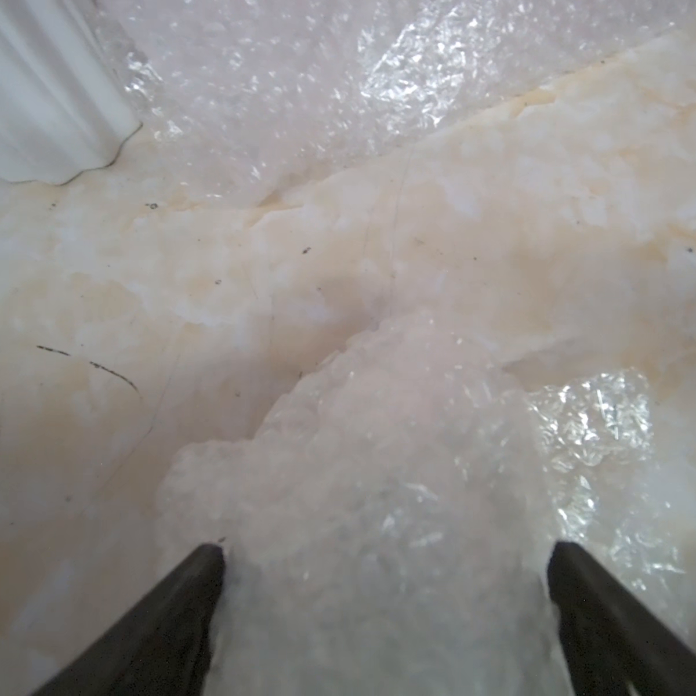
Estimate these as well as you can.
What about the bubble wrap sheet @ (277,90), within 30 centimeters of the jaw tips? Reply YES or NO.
YES
